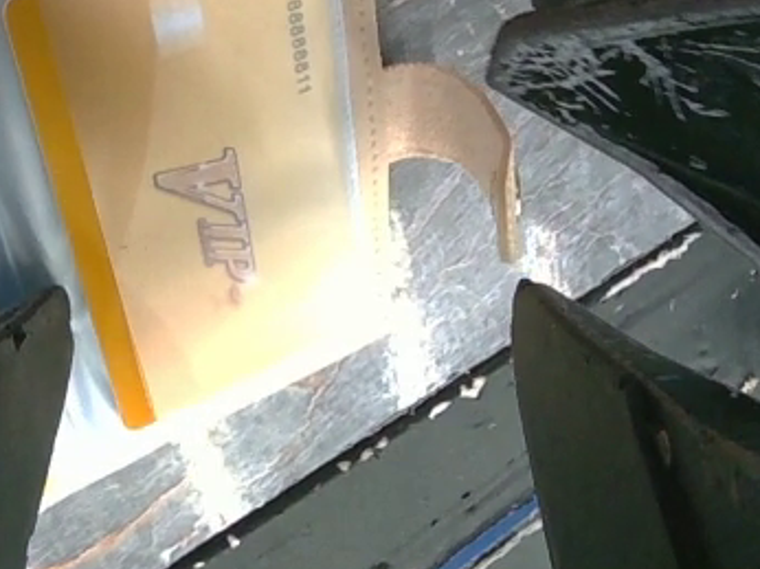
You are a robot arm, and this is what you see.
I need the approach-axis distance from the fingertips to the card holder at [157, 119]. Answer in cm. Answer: 2.7 cm in the pointing direction.
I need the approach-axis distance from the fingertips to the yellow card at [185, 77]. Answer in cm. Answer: 3.2 cm in the pointing direction.
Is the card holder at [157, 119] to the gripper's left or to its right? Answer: Left, no doubt.
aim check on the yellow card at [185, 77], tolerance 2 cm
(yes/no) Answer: no
